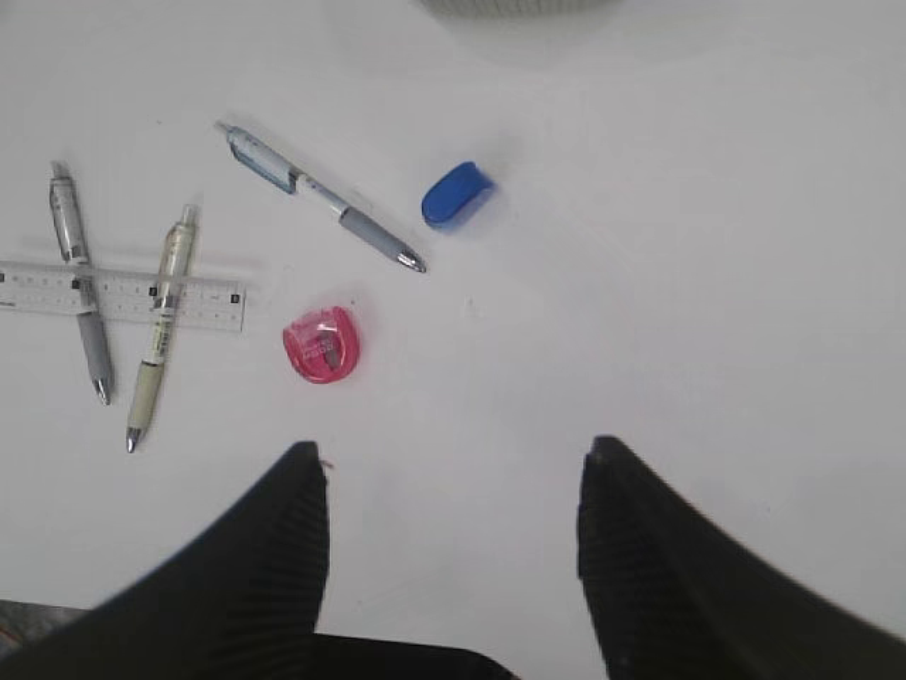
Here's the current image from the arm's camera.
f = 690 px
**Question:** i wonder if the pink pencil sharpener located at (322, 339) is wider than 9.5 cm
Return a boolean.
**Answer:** False

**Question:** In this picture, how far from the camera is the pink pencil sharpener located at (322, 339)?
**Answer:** The pink pencil sharpener located at (322, 339) sits about 38.3 cm away.

